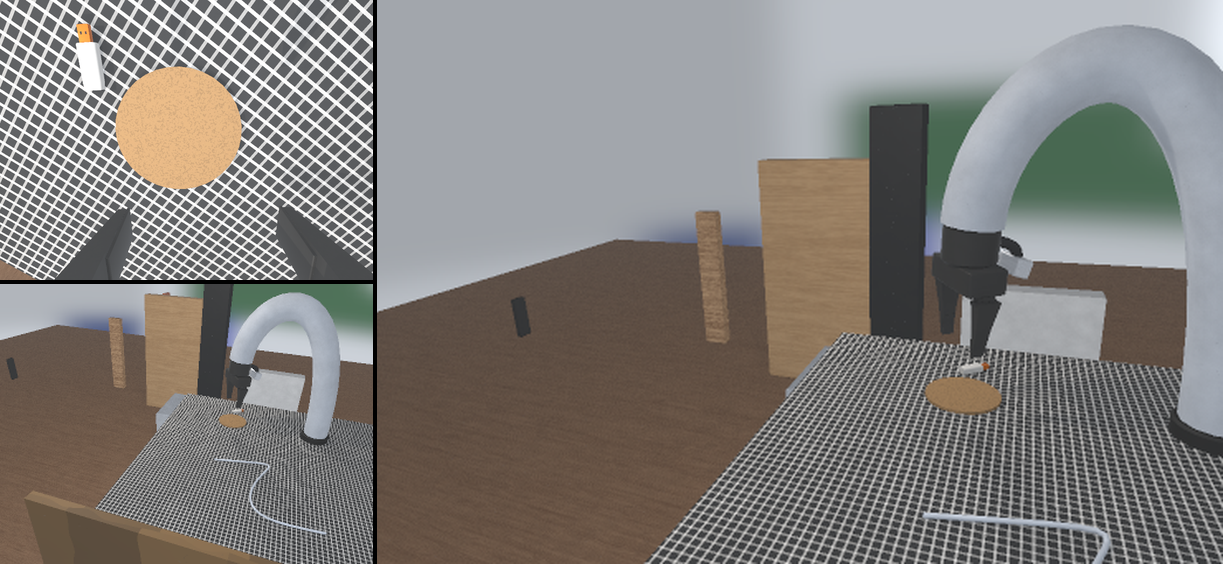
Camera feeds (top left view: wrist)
[request] checking depth order, the spot at pixel 43,263 or the coaster seen at 178,128 nearer the camera?
A: the spot at pixel 43,263
B: the coaster seen at 178,128
[reply] B
[request] Estimate how far from the lens the plug seen at 90,59 is.
A: 16 centimeters
B: 10 centimeters
[reply] A
[request] Is the spot at pixel 323,26 out past 9.7 centimeters from the camera?
A: Yes
B: No
[reply] A
[request] Work out how much farther the spot at pixel 338,243 lies from the camera than the spot at pixel 316,18 does.
A: 49 centimeters
B: 11 centimeters
C: 23 centimeters
D: 5 centimeters
[reply] D
